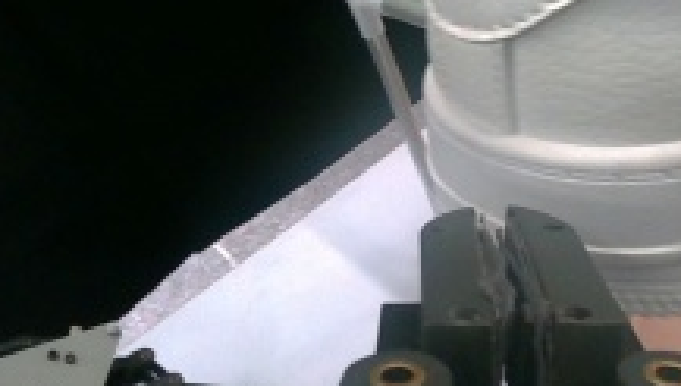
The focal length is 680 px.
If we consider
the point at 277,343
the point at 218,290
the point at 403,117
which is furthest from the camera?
the point at 218,290

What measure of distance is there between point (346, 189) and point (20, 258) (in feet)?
2.807

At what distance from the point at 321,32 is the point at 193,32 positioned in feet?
0.752

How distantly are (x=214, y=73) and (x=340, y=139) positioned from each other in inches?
10.98

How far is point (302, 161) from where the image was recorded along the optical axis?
1364mm

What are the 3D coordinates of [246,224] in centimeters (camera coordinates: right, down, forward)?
(-17.3, 6.1, 132.8)

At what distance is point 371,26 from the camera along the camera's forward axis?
355mm

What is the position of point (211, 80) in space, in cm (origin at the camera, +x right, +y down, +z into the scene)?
(-21.8, -19.5, 123.6)

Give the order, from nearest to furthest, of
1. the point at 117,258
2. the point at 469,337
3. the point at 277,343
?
the point at 469,337 → the point at 277,343 → the point at 117,258

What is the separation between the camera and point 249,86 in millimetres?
1265

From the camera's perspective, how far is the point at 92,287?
127.6 centimetres

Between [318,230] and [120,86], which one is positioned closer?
[318,230]

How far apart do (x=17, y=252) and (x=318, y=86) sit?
587 mm

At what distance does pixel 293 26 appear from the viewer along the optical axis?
1257mm

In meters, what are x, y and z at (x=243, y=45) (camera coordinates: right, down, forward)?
(-0.164, -0.255, 1.234)

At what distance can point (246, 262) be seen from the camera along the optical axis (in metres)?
0.526

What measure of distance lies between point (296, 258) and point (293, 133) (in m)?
0.848

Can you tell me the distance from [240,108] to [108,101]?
0.716ft

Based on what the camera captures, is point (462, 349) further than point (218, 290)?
No

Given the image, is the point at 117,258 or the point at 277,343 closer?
the point at 277,343

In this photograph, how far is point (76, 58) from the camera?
3.742 ft

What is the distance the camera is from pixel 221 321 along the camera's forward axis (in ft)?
1.592

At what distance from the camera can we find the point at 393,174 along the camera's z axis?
53.2 centimetres
